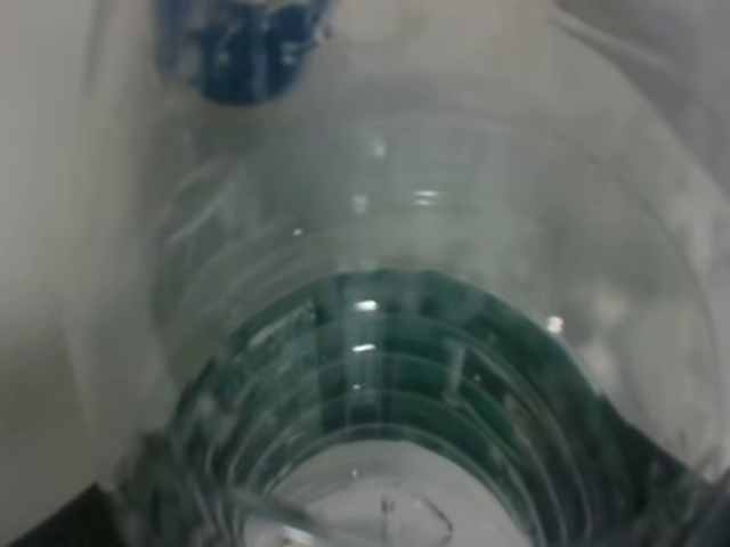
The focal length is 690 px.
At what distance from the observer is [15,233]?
0.212m

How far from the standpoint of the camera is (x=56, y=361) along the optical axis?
20.4 cm

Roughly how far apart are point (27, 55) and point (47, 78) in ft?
0.035

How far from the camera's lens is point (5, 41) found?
0.770 ft

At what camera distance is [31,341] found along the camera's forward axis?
20.2 cm

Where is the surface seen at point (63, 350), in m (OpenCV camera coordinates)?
(-0.090, 0.023, 0.206)

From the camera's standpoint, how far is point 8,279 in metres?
0.206

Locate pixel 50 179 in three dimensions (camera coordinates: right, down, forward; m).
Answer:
(-0.100, -0.030, 0.222)

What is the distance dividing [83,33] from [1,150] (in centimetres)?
5.2

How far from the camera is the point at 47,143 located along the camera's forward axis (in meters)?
0.226

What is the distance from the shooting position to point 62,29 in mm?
241

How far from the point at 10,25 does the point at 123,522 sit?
0.661ft

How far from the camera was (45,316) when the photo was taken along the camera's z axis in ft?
0.679

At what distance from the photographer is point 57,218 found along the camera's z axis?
0.219m

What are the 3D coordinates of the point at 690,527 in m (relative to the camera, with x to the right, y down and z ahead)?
(0.043, 0.034, 0.094)
